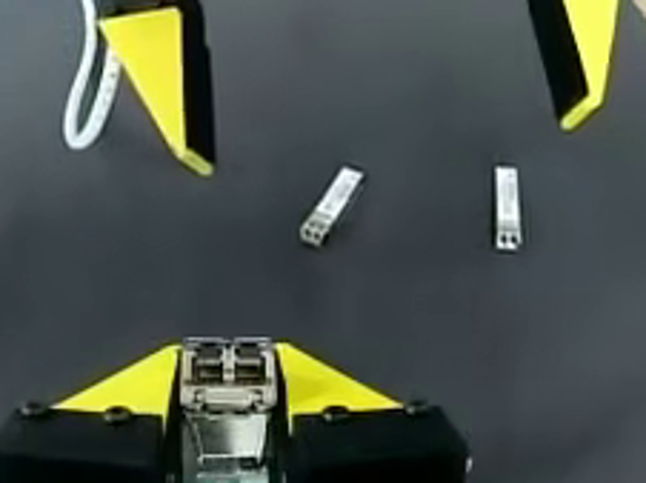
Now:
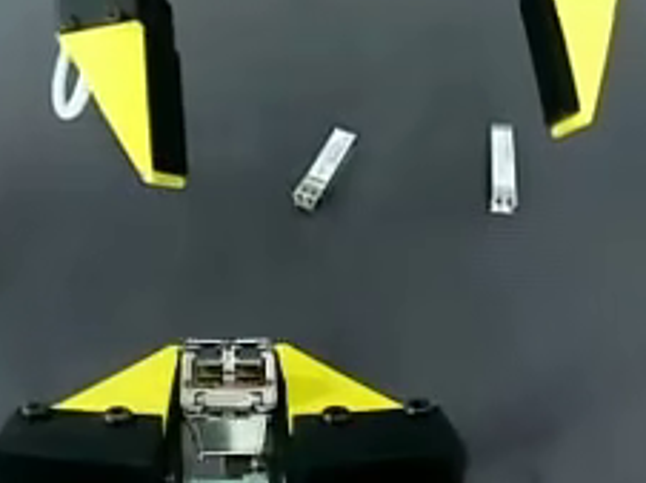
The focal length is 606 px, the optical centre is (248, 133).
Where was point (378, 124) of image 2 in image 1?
[386, 163]
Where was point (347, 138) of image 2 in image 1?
[354, 177]
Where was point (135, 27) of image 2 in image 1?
[174, 13]
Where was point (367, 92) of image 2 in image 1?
[376, 130]
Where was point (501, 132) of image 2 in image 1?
[506, 173]
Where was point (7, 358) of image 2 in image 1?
[5, 381]
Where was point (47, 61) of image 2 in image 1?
[60, 95]
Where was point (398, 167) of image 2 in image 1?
[405, 205]
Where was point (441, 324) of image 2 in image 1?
[447, 355]
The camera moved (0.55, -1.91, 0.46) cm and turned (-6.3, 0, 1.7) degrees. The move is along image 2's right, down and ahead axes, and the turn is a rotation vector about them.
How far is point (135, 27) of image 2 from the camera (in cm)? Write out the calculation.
Match in image 1: (174, 13)
Lens distortion: small
With the camera's turn undone = (174, 13) rotated by (6.3, 0, -1.7) degrees = (167, -56)
Parallax in y = -56 - 27 = -83 px
Pixels from centre = -56 - 133 = -189 px
Depth = (focal length * move down - pixels from centre * move ahead) / parallax = (606 * (-1.91) - (-189) * 0.46) / (-83) = (-1157.46 - (-86.94)) / (-83) = -1070.52 / (-83) = 12.9 cm
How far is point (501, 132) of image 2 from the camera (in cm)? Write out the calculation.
Match in image 1: (506, 173)
Lens distortion: too large to triangulate
Depth: about 34.0 cm
